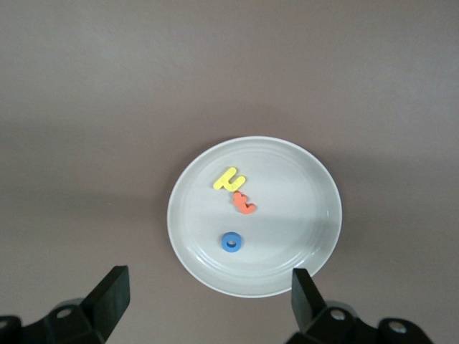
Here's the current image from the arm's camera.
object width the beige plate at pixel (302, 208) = 20cm
